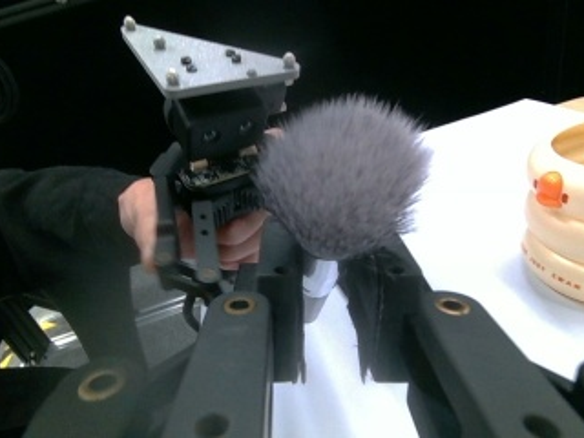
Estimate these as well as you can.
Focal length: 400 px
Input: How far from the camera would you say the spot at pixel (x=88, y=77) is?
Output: 104cm
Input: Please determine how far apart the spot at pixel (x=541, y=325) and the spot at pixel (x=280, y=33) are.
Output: 89cm
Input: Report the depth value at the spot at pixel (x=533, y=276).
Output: 30cm
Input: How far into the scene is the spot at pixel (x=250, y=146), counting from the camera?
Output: 21cm
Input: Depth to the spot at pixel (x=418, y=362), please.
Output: 7cm
